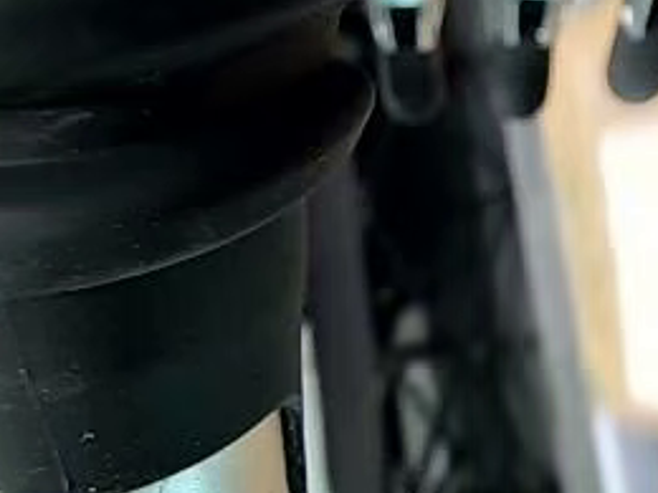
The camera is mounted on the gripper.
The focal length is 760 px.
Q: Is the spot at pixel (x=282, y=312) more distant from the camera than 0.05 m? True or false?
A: True.
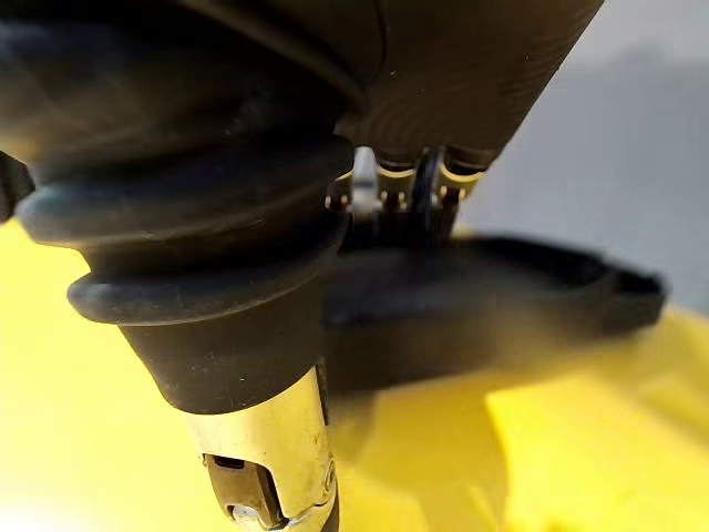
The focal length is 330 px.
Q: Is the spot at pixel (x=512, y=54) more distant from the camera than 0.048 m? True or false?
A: True.
